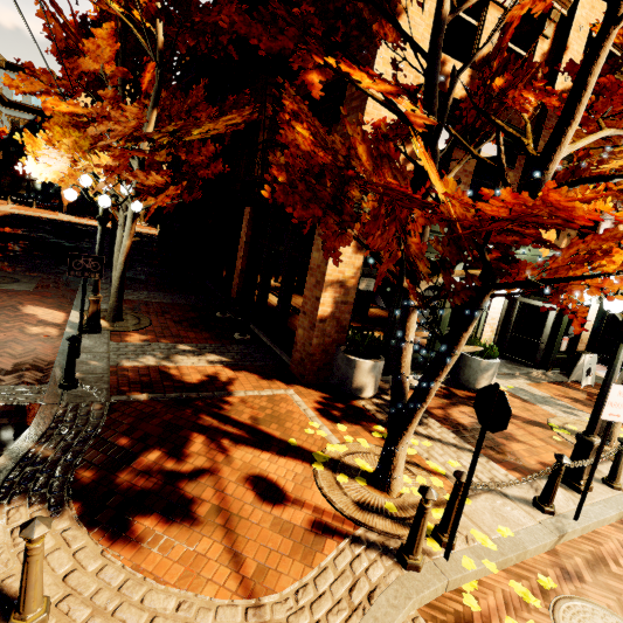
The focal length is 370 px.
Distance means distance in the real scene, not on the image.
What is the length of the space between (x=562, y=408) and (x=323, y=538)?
27.1 ft

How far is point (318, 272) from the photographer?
25.5ft

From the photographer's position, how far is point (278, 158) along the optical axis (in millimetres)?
4064

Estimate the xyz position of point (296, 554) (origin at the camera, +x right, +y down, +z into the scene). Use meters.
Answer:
(-0.17, 2.52, 4.06)

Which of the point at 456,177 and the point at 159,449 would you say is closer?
the point at 159,449

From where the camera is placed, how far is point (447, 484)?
5.68 metres

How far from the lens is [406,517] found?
479cm

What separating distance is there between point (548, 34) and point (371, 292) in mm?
8887

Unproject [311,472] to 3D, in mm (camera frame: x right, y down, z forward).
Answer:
(-11, 2186, 5262)

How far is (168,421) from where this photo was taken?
5697 mm

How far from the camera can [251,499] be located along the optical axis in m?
4.59

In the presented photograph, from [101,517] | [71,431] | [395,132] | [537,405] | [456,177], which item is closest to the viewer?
[101,517]

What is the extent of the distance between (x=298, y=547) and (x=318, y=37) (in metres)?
5.83

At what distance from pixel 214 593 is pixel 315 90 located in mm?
5047

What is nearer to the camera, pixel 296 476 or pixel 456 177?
pixel 296 476

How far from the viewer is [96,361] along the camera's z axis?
7019mm

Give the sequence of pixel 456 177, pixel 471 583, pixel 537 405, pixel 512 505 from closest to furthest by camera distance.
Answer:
pixel 471 583, pixel 512 505, pixel 456 177, pixel 537 405

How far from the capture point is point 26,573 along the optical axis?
109 inches

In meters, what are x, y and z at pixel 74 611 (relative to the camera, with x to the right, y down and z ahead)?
(-1.90, 2.39, 3.08)

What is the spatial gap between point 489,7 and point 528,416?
8982mm

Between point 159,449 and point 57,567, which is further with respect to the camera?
point 159,449

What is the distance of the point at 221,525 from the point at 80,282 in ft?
38.2

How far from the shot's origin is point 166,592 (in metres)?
3.39
